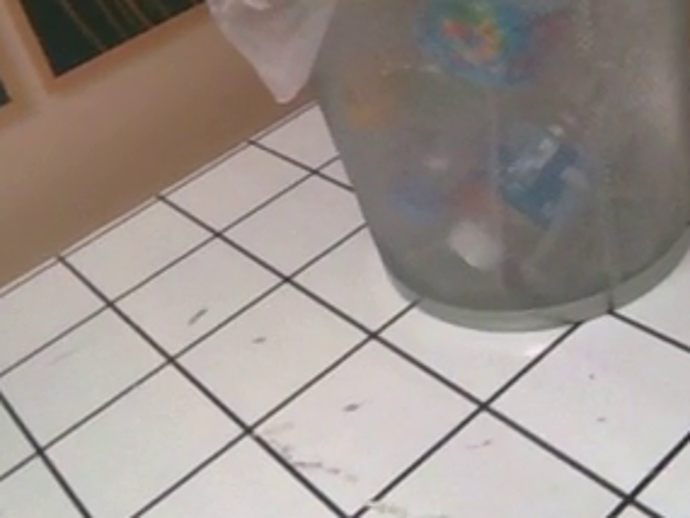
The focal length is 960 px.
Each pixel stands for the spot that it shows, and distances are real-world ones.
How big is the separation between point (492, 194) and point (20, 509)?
0.33 metres

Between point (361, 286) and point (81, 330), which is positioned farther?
point (81, 330)

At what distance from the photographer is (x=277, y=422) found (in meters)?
0.58

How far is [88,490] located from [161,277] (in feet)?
0.66

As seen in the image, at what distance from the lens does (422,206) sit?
1.788 ft

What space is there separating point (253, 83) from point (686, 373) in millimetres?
558

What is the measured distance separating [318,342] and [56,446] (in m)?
0.18

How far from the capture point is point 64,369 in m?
0.68

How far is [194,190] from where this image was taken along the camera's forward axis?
0.83 m

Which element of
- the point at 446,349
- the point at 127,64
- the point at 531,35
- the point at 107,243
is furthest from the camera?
the point at 127,64

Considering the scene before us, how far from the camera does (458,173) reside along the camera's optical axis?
51.4 centimetres

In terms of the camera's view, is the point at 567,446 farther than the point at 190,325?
No

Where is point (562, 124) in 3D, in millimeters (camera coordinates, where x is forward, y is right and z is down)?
(485, 111, -69)

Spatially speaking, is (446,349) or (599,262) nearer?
(599,262)

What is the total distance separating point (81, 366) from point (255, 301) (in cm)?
12.9

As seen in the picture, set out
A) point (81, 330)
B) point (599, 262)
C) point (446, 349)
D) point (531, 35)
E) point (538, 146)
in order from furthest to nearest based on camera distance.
1. point (81, 330)
2. point (446, 349)
3. point (599, 262)
4. point (538, 146)
5. point (531, 35)

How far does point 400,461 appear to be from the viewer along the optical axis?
53.3cm

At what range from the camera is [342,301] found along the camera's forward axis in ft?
2.15

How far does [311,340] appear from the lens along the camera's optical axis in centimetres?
63.2

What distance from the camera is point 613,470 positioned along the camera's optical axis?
49.1 centimetres

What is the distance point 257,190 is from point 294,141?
0.242 feet

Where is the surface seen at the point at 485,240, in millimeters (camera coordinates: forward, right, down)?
(542, 79, -11)

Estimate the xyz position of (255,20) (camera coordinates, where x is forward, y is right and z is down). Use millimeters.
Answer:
(470, -45, -120)
